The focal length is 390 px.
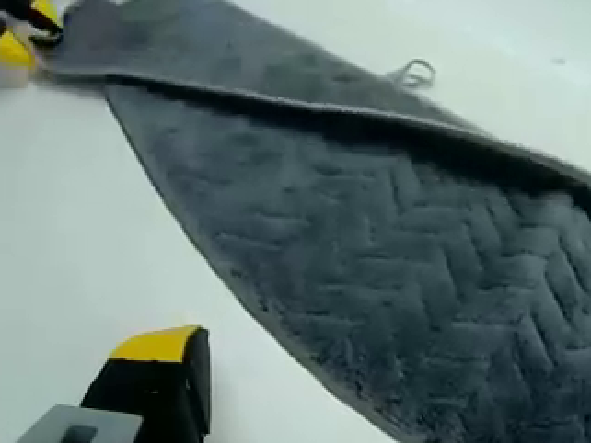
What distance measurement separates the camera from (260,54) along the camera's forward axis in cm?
29.1

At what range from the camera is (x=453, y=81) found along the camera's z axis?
0.264 meters

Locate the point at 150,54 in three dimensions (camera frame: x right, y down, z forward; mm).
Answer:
(-134, -134, 299)

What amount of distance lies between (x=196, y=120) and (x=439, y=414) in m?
0.206

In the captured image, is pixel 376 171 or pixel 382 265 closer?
pixel 382 265

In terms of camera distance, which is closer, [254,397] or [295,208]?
[254,397]

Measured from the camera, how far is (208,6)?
1.219ft

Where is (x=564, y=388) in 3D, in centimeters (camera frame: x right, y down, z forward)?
(9.7, 7.1, 11.5)

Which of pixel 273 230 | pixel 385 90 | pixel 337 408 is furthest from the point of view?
pixel 385 90

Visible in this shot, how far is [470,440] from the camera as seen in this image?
112mm

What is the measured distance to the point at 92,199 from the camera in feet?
0.656

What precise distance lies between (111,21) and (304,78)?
0.878ft

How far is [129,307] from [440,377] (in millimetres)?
129

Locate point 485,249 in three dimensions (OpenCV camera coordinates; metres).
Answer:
(0.085, 0.015, 0.162)

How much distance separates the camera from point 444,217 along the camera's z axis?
176mm

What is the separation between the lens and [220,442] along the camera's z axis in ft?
0.404

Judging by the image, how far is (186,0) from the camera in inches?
15.32

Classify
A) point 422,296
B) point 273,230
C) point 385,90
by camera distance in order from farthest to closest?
point 385,90 → point 273,230 → point 422,296

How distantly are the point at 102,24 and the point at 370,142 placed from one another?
1.131 ft

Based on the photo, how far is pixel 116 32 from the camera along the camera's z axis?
338mm

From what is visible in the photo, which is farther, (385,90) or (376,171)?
(385,90)

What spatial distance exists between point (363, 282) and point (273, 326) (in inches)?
1.63

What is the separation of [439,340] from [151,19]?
39.5cm
